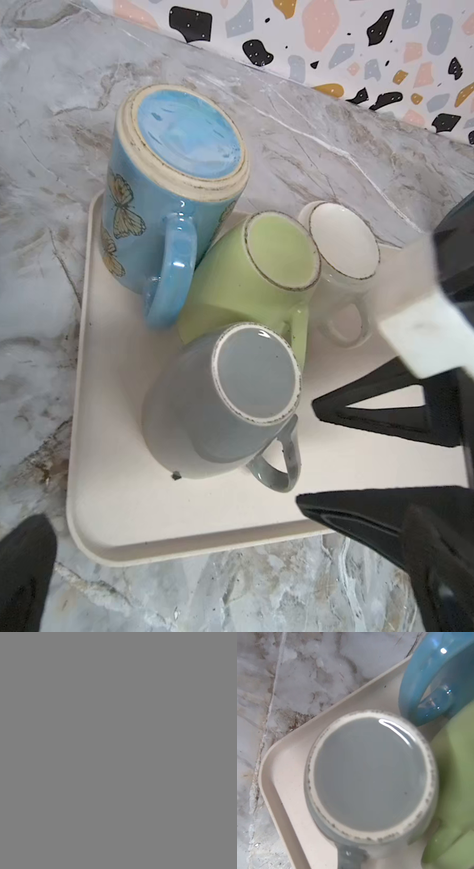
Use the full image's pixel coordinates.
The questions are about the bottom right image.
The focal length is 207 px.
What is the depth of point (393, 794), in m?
0.082
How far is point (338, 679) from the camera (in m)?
0.211
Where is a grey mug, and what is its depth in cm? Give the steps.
Location: (368, 776)
Edge pixels: (315, 823), (438, 785)
Span in the image = sqrt((438 - 315)**2 + (823 - 785)**2) = 129 px
True span ~ 5.0 cm
Distance = focal length * true span / span in the image = 207 * 5.0 / 129 = 8.0 cm
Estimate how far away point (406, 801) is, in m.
0.081
